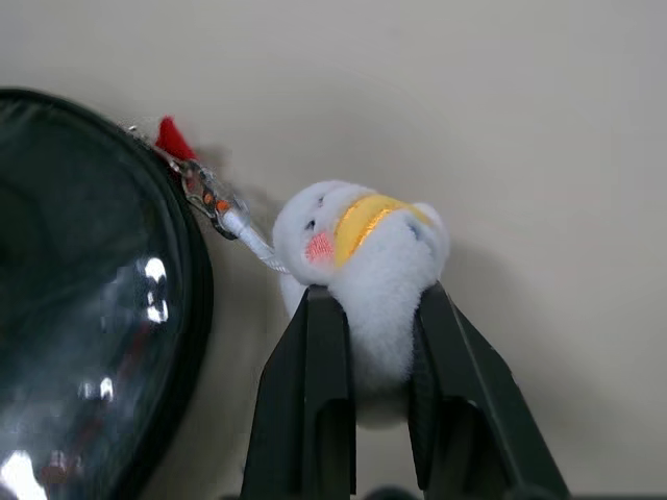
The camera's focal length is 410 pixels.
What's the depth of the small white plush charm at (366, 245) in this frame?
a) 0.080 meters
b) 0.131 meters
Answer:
a
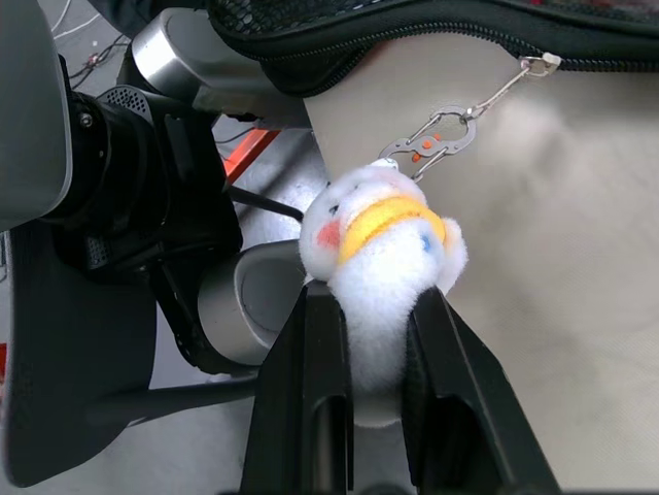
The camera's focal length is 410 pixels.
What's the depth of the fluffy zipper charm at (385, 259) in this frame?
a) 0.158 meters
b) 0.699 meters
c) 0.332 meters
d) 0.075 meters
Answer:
d
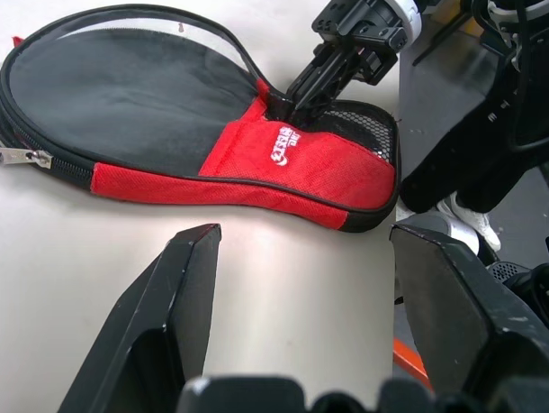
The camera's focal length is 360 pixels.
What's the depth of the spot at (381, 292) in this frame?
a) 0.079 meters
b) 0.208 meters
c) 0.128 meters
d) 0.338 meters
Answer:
b
